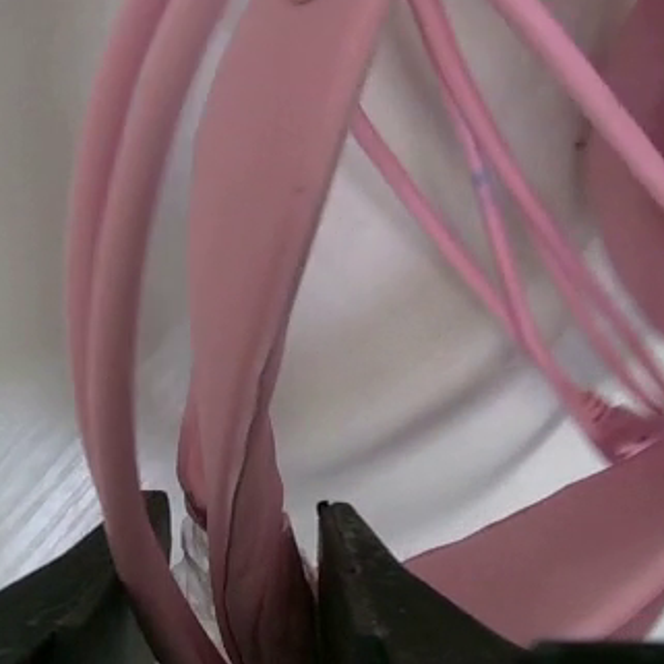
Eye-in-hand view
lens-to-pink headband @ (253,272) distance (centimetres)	9.6
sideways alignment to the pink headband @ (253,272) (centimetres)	right: 0.4
